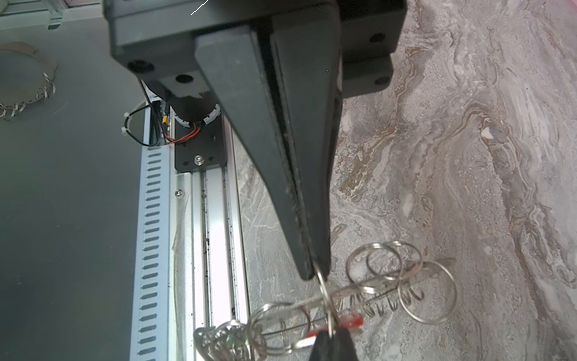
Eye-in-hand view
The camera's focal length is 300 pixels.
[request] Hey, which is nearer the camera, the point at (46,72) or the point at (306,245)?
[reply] Checking the point at (46,72) against the point at (306,245), the one with less depth is the point at (306,245).
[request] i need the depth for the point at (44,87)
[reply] The distance between the lens and the point at (44,87) is 54.8 cm.
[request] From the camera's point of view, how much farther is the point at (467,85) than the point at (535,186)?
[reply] How much farther the point at (467,85) is than the point at (535,186) from the camera: 8.8 cm.
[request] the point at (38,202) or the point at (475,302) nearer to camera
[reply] Depth-wise, of the point at (38,202) and the point at (475,302), the nearer is the point at (475,302).
